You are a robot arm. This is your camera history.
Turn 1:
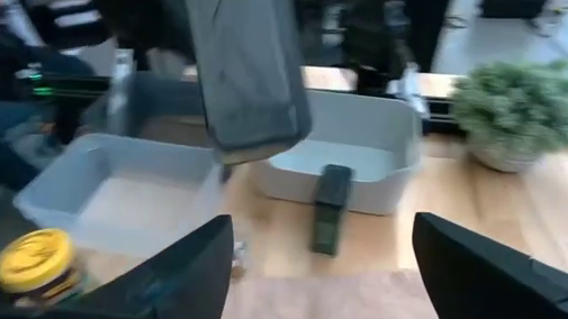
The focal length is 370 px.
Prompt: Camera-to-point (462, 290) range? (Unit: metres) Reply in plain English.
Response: Around 0.080 m.

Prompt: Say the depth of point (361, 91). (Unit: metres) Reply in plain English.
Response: Roughly 0.545 m from the viewpoint.

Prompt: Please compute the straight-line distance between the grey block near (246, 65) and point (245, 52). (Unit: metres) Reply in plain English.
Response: approx 0.004 m

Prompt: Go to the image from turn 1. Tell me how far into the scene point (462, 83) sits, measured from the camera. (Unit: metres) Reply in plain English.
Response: That's 0.491 m.

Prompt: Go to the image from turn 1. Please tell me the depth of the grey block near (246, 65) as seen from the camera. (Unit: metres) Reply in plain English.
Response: Roughly 0.105 m from the viewpoint.

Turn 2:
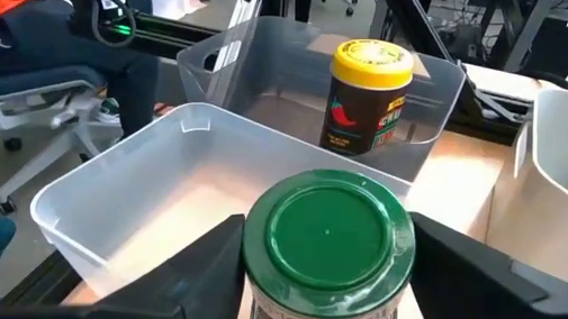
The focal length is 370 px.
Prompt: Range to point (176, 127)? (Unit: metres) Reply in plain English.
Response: I'd say 0.259 m.

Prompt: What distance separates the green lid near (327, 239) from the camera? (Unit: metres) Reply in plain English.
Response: It's about 0.089 m away.

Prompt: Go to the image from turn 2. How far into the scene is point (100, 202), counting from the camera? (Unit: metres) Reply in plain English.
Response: The depth is 0.217 m.

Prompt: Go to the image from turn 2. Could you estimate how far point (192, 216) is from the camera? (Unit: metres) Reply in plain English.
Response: I'd estimate 0.262 m.

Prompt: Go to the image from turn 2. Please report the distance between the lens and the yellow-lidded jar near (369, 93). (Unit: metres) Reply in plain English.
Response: It's 0.218 m away.

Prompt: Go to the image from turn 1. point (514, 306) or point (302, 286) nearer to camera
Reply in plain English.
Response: Pretty sure it's point (514, 306).

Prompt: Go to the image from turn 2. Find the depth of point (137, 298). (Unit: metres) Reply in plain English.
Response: The depth is 0.059 m.

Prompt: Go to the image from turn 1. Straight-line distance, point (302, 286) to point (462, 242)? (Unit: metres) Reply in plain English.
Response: Estimated: 0.304 m.

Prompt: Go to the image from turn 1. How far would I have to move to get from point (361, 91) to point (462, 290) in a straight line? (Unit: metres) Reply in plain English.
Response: Around 0.488 m, point to point.

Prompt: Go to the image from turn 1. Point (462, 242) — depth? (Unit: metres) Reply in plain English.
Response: Estimated at 0.083 m.

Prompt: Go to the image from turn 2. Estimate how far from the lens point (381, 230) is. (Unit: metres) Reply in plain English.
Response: 0.089 m from the camera.

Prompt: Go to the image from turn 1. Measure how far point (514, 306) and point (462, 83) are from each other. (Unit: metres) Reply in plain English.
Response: approx 0.486 m

